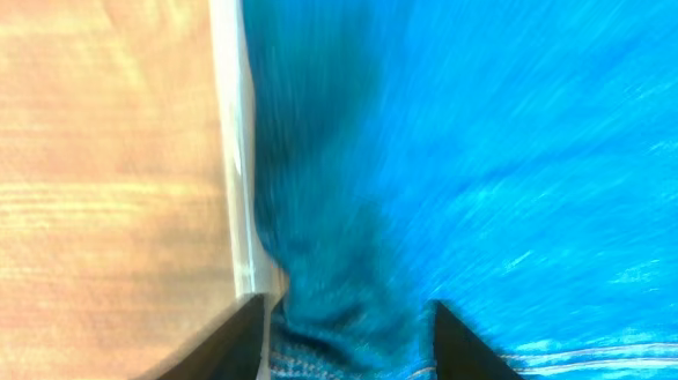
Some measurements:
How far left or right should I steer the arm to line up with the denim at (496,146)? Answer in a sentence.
The TCP must translate sideways to align with the denim at (496,146), by 6.8 centimetres to the right.

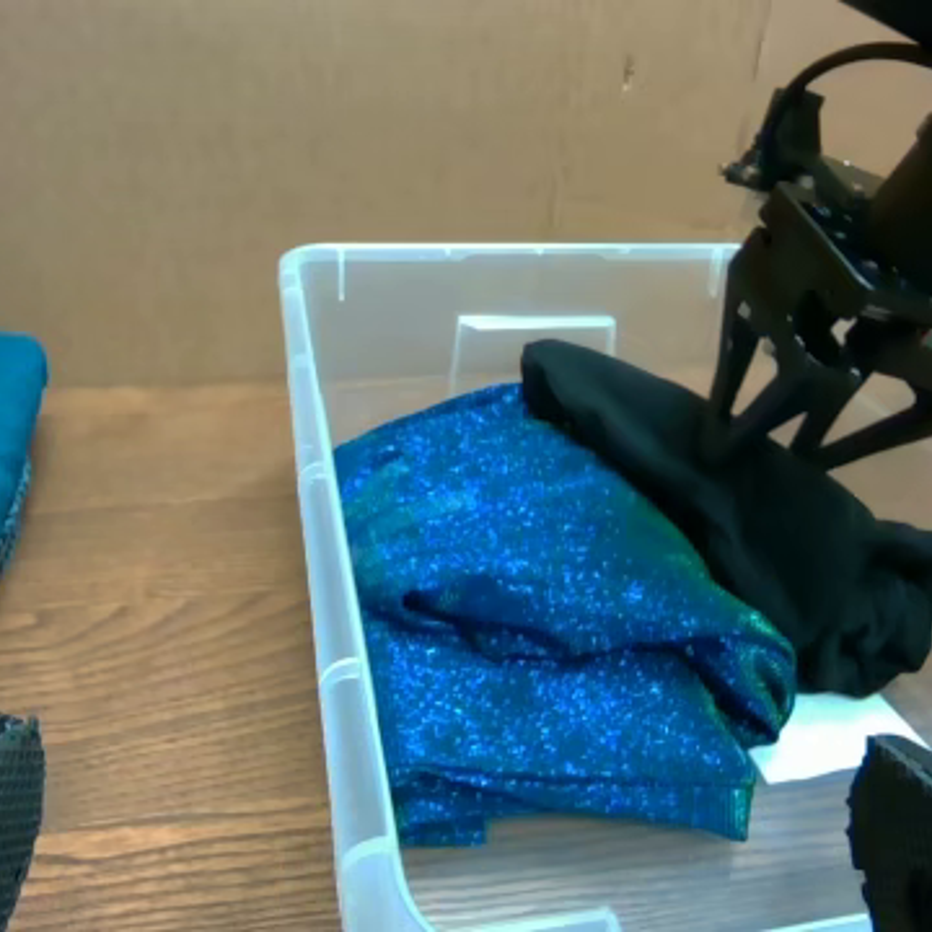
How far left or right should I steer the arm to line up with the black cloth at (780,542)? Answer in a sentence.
The TCP must translate sideways to align with the black cloth at (780,542), by 12.8 centimetres to the right.

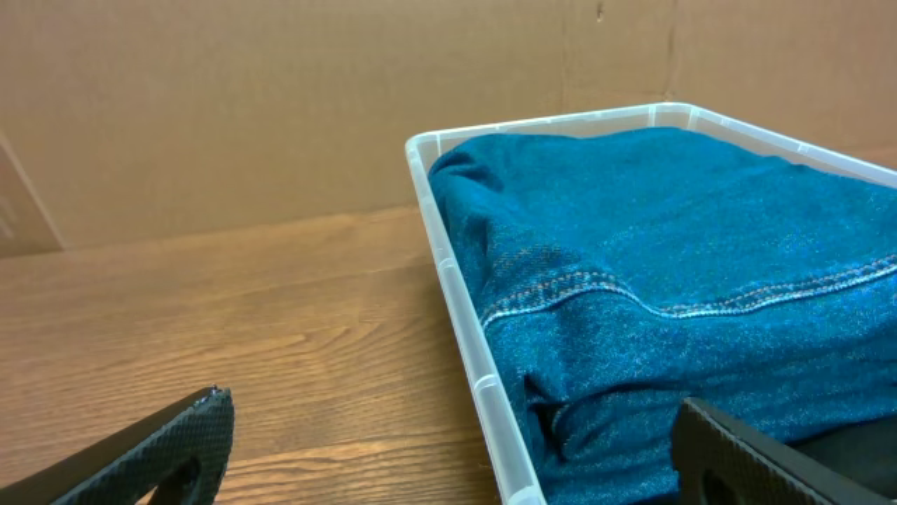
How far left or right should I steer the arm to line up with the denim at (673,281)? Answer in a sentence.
The TCP must translate sideways to align with the denim at (673,281), by 10.3 centimetres to the right.

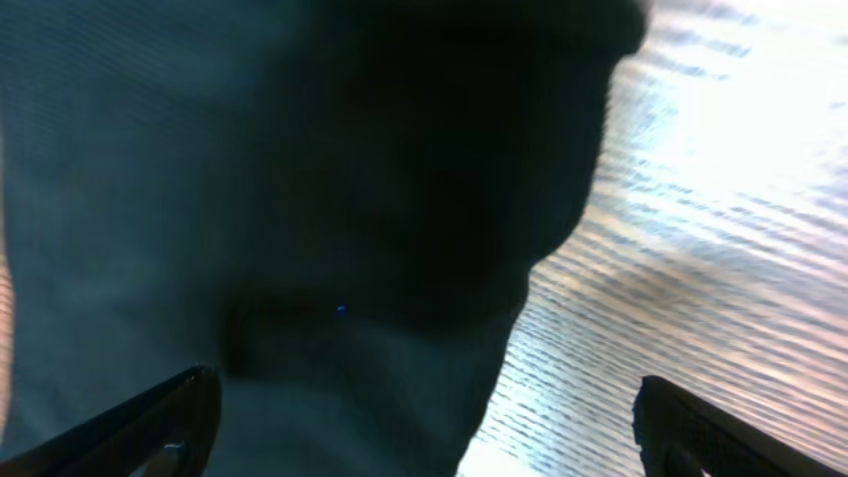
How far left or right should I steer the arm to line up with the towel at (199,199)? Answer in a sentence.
The TCP must translate sideways to align with the towel at (199,199), by 5.8 centimetres to the left.

